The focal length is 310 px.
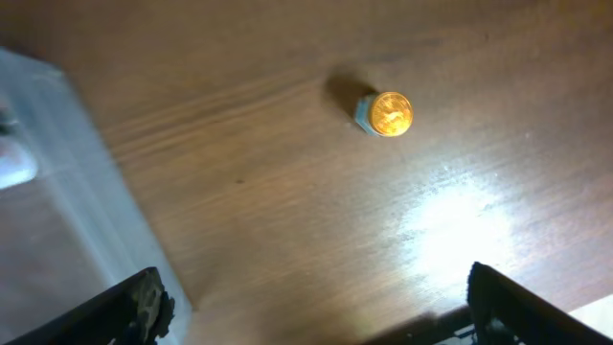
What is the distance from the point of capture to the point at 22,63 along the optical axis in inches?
11.20

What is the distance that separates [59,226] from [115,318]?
320mm

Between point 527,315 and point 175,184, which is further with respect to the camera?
point 175,184

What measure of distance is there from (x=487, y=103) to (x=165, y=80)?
0.338 metres

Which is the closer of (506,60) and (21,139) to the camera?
(21,139)

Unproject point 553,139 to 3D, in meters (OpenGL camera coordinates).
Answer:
(0.288, 0.037, -0.355)

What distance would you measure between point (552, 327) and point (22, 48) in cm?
40.6

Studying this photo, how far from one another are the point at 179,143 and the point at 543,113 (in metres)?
0.400

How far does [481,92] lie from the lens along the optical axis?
0.335 m

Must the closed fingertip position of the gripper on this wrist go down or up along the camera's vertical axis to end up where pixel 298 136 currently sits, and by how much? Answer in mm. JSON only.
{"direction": "up", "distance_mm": 71}

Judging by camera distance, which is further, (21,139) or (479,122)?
(479,122)

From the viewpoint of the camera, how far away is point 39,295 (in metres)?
0.328

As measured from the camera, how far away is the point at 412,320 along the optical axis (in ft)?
1.254

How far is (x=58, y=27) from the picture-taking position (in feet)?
0.930

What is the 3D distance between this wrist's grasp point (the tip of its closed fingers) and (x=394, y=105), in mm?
218

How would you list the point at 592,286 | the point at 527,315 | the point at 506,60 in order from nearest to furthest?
1. the point at 527,315
2. the point at 506,60
3. the point at 592,286

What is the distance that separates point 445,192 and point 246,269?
0.242m

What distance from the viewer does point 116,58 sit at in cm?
29.3

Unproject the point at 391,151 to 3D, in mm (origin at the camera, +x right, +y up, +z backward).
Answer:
(95, 21, -338)

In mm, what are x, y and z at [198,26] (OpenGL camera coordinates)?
(-100, 138, -295)

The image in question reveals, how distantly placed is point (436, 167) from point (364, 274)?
14.8 centimetres

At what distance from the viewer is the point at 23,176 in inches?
11.39

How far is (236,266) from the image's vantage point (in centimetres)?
34.4

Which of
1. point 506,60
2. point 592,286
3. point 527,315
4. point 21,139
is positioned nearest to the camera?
point 527,315

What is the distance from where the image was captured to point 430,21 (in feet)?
1.036

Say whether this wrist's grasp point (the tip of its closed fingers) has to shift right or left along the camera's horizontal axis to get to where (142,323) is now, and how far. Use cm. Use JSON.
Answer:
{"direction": "left", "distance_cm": 4.4}

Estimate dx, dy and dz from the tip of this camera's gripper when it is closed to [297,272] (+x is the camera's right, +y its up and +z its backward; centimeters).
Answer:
(-0.7, -8.0, -25.9)
